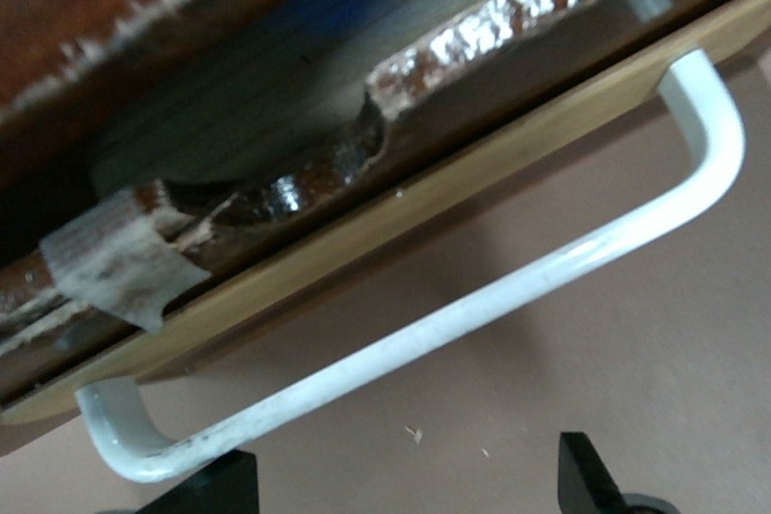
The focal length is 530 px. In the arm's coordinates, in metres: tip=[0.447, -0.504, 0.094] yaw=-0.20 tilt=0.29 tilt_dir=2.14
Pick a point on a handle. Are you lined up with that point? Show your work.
Handle: pixel (145, 457)
Going straight down, the gripper lands at: (460, 406)
Offset right in the image ≈ -0.056 m
Offset up in the image ≈ 0.009 m, ignoring height (the point only appears below the landing spot because of the viewpoint)
Image right, in the arm's axes = (cos(yaw), sin(yaw)) = (cos(-0.20), sin(-0.20)) = (0.980, -0.199)
Image up, in the arm's axes = (-sin(yaw), cos(yaw)) = (0.199, 0.980)
Move = offset right × image right + offset up × image up = -0.056 × (0.980, -0.199) + 0.009 × (0.199, 0.980) = (-0.053, 0.020) m
New position = tip + move = (0.447, -0.504) + (-0.053, 0.020) = (0.394, -0.484) m
Length of the move = √((-0.053)² + 0.020²) = 0.057 m
Lined up (within 0.02 m)? 0.057 ≥ 0.02, so no
